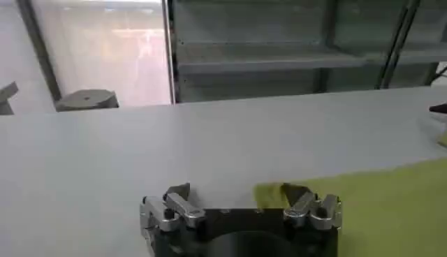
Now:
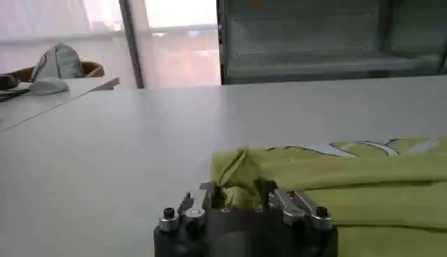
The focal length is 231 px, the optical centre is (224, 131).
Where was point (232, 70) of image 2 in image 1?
[182, 65]
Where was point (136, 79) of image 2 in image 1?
[41, 70]
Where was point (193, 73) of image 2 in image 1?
[123, 63]
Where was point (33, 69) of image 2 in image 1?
out of view
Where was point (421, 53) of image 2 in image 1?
[365, 52]
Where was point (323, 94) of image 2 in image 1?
[355, 124]
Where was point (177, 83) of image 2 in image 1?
[102, 75]
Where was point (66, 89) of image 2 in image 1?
out of view
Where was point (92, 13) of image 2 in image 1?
out of view
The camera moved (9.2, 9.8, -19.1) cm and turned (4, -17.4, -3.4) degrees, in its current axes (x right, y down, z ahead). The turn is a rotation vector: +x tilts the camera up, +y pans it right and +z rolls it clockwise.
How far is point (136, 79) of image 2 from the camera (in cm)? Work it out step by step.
In image 1: (41, 70)
Lens distortion: small
Corrected for the turn = (41, 70) rotated by (-4, 17.4, 3.4) degrees = (140, 88)
Parallax in y = 88 − 79 = 9 px, too small to triangulate
Estimated depth ≈ 177.6 cm
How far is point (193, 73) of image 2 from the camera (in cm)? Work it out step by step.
In image 1: (123, 63)
Lens distortion: small
Corrected for the turn = (123, 63) rotated by (-4, 17.4, 3.4) degrees = (203, 81)
Parallax in x = 203 − 193 = 10 px
Pixels from centre = 203 − 224 = -21 px
Depth = (focal length × move right − pixels from centre × move ahead) ÷ parallax = (231 × 9.2 − (-21) × (-19.1)) ÷ 10 = (2125.2 − 401.1) ÷ 10 = 1724.1 ÷ 10 = 172.4 cm
